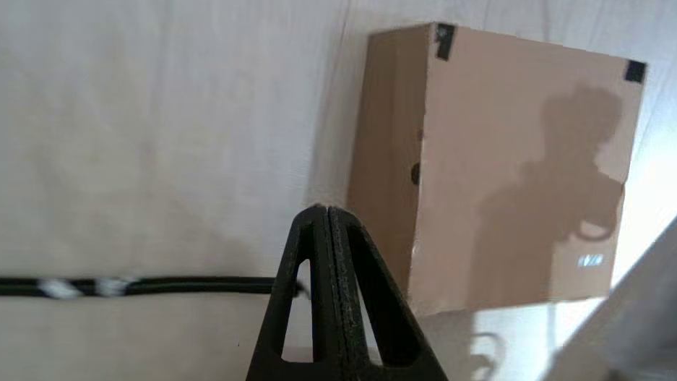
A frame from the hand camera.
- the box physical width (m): 0.36
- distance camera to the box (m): 0.53
